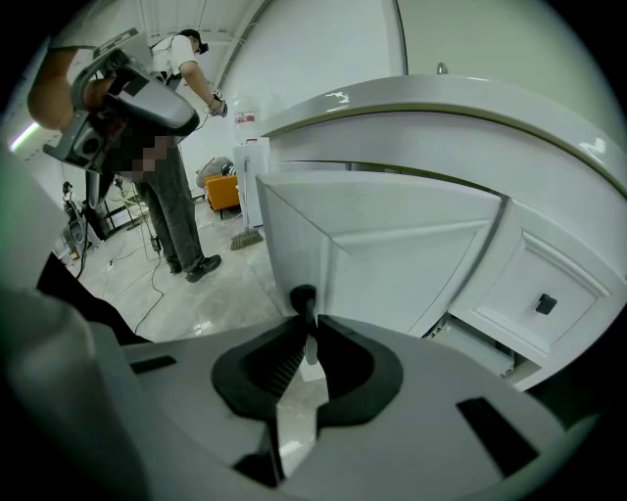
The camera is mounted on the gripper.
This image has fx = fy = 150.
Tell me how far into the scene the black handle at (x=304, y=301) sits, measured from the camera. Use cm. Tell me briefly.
The black handle at (x=304, y=301) is at a depth of 10.8cm.

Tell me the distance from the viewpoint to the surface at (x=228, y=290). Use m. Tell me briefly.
The distance between the lens and the surface at (x=228, y=290) is 0.821m.

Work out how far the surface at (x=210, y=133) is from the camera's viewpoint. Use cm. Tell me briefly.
The surface at (x=210, y=133) is at a depth of 256.6cm.

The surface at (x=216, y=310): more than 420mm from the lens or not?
Yes

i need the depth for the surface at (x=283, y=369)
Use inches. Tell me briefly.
The range from the camera to the surface at (x=283, y=369) is 3.1in.

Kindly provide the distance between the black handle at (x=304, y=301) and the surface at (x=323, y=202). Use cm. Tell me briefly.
The distance from the black handle at (x=304, y=301) to the surface at (x=323, y=202) is 7.3cm.

